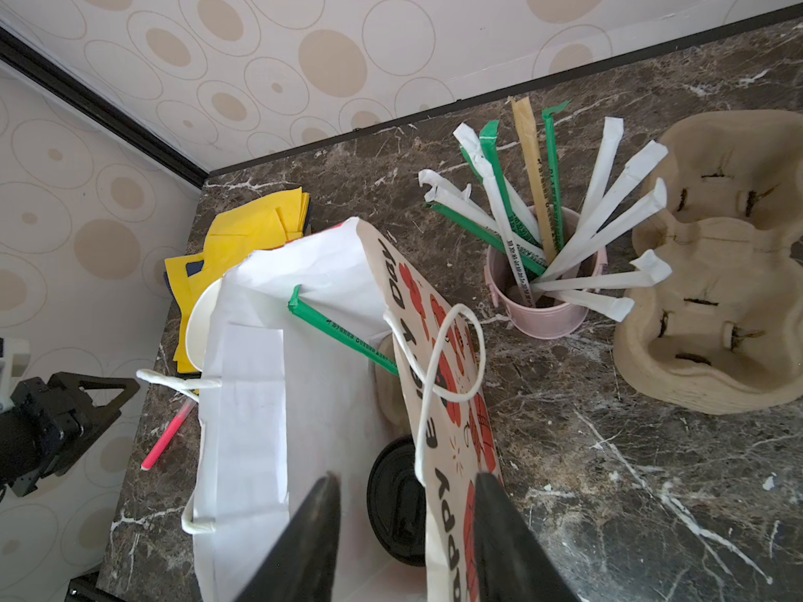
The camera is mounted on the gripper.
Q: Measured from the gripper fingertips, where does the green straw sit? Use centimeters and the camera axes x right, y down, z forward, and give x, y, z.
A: [-5.8, -1.9, 21.2]
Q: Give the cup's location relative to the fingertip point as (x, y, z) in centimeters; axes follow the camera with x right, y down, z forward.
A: [-1.0, 10.3, 18.2]
